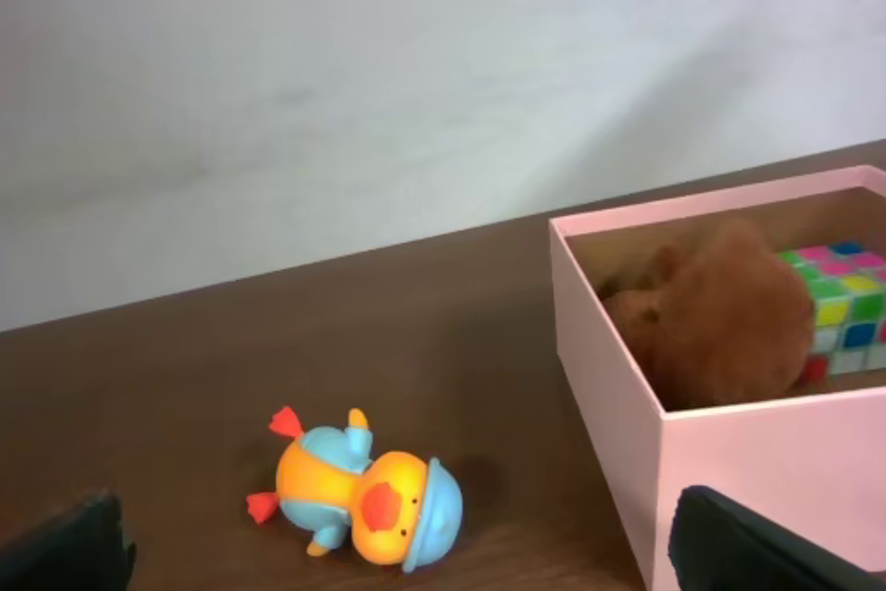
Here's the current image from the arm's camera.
[request] Should the robot move its gripper left or right to get away from the brown plush toy located at 714,328?
[reply] left
[request] Which way should the gripper move sideways to get away from the colourful puzzle cube located at 867,291, left or right?
[reply] left
[request] Would advancing the gripper 370 mm along its pointing direction leave the fingertips short of the point level with the colourful puzzle cube located at 867,291? Yes or no?
[reply] no
[request] Versus the colourful puzzle cube located at 867,291, is the duck toy located at 387,500 further right or further left in the image?
[reply] left
